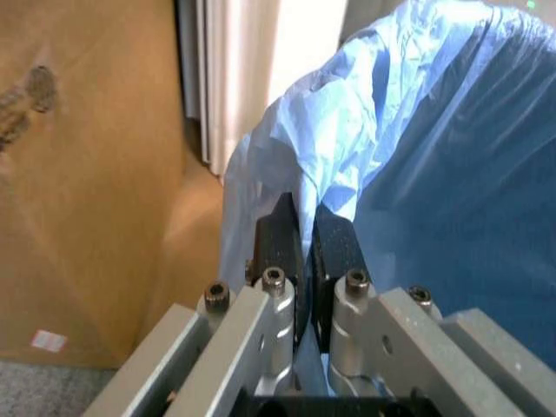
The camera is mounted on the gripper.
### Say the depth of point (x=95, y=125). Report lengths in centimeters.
about 27 centimeters

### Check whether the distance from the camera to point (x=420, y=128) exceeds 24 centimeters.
no

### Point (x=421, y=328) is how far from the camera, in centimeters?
about 7 centimeters

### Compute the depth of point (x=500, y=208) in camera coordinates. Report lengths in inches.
about 7 inches

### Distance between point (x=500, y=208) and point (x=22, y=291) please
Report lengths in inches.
about 16 inches

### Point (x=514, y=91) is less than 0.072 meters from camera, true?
no

